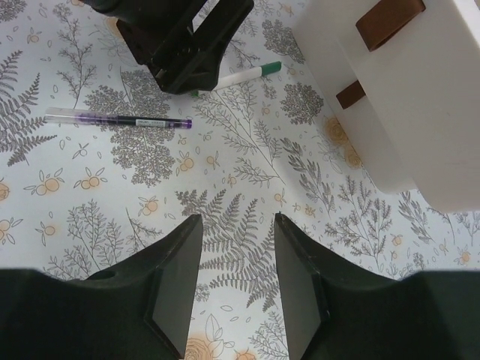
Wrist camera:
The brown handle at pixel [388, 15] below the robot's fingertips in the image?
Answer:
No.
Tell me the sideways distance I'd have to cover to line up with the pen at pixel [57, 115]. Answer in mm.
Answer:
Just about 178 millimeters left.
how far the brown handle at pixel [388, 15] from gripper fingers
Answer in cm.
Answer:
About 14.9 centimeters straight-line.
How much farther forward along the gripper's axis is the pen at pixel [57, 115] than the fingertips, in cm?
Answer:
I'd say 15.1 centimeters.
